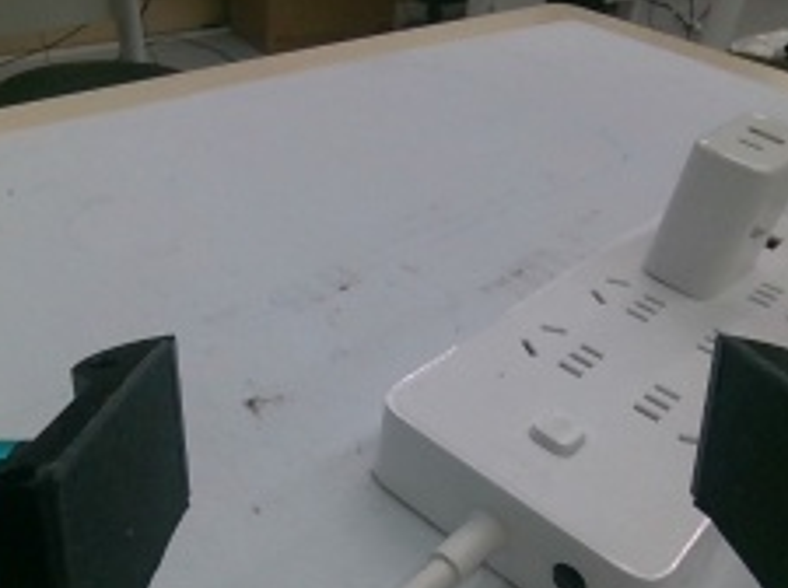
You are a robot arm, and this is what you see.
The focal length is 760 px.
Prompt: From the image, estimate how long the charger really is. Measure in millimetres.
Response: 63 millimeters

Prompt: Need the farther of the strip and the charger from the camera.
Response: The charger

